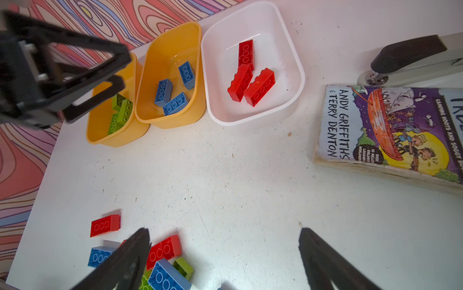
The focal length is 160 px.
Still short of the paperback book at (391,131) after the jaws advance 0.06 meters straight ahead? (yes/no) yes
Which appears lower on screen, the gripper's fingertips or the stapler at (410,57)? the gripper's fingertips
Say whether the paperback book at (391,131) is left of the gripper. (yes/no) no
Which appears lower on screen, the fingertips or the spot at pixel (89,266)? the spot at pixel (89,266)
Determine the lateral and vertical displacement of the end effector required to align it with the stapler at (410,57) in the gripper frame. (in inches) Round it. 10 to the right, 3 up
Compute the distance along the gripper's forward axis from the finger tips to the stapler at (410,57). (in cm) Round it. 17
